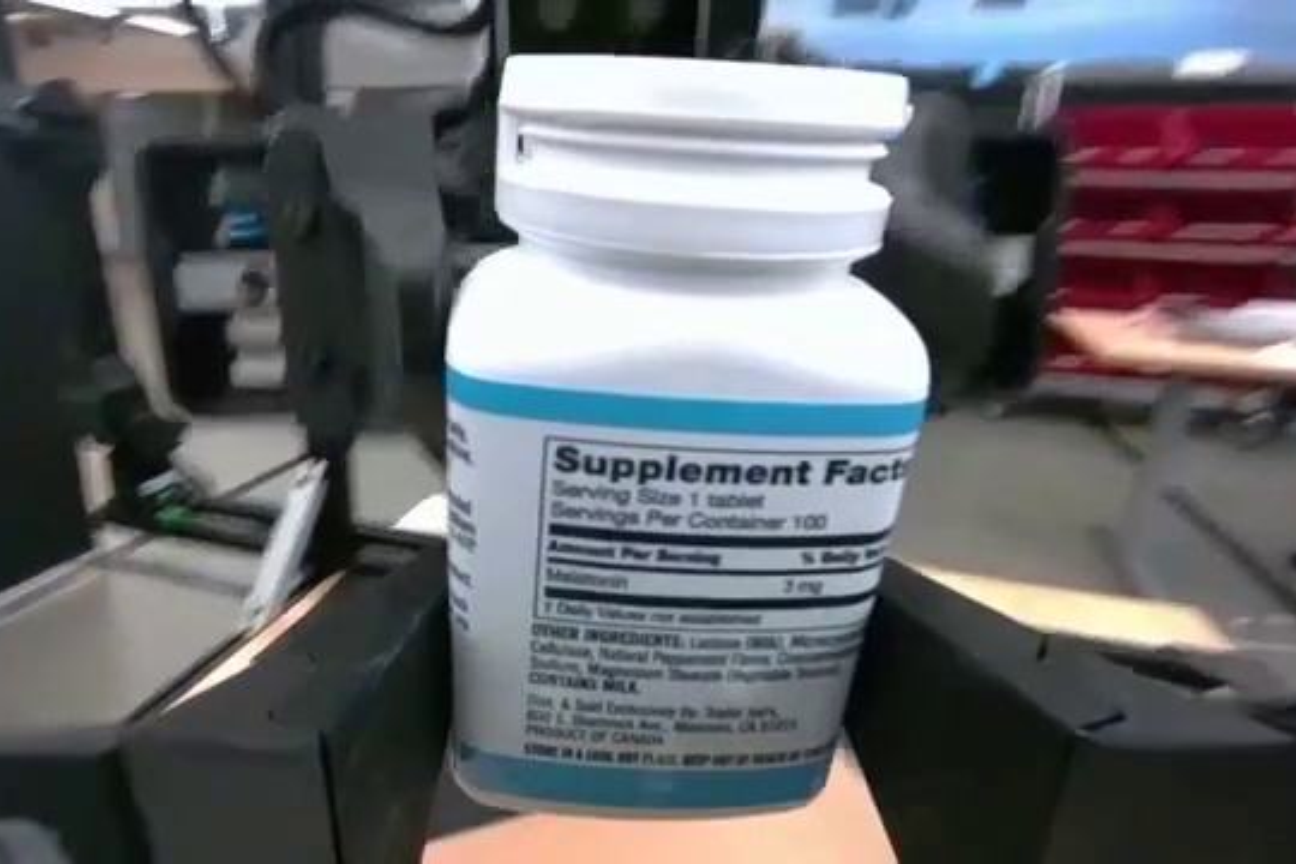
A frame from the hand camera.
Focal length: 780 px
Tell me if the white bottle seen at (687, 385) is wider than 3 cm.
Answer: Yes.
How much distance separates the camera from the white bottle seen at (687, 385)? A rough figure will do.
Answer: 7 cm.
